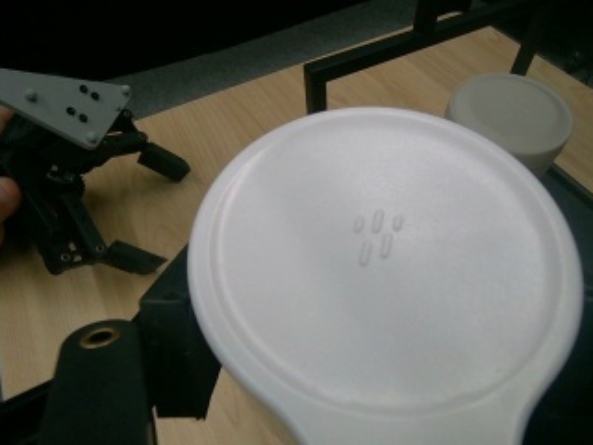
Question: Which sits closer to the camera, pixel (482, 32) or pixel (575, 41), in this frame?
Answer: Pixel (482, 32).

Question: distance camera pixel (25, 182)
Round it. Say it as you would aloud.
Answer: Twenty-six centimetres.

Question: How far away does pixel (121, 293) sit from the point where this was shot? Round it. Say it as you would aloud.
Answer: Thirty-one centimetres.

